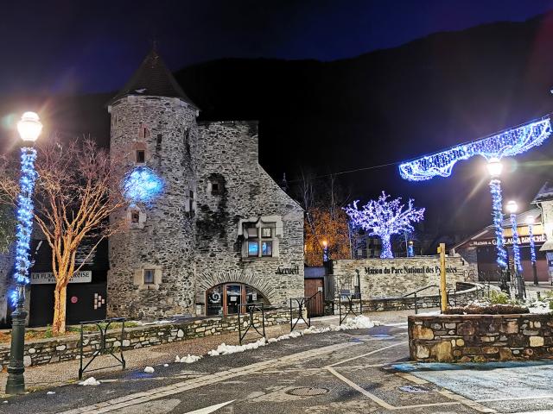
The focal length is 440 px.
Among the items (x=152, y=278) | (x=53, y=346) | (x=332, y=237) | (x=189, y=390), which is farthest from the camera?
(x=332, y=237)

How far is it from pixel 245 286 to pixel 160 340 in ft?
31.6

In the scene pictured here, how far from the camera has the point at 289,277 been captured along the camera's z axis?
21703mm

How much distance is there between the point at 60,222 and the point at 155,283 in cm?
654

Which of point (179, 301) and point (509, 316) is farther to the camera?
point (179, 301)

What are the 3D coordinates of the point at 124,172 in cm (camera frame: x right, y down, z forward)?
(-691, -155, 1998)

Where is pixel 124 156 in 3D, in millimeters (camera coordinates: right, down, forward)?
(-6838, -2279, 19781)

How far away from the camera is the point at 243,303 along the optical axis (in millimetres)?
21891

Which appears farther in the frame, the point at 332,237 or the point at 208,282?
the point at 332,237

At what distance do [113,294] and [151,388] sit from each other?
42.5 ft

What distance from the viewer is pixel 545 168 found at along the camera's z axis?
39375 mm

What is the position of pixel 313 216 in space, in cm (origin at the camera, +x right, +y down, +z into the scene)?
(365, 99, 4356)

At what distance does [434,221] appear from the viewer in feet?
198

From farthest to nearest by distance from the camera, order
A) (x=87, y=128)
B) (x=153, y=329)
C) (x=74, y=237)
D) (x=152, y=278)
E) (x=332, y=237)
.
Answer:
(x=332, y=237) > (x=87, y=128) > (x=152, y=278) > (x=74, y=237) > (x=153, y=329)

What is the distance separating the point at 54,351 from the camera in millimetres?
10312

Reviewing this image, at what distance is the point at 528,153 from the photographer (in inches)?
1630

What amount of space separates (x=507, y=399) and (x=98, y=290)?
709 inches

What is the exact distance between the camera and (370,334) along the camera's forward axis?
1356cm

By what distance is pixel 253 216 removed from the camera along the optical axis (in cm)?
2225

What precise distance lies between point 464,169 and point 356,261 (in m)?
41.1

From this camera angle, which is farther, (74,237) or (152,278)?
(152,278)

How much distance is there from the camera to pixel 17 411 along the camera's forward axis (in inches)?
259

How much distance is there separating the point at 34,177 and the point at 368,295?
734 inches
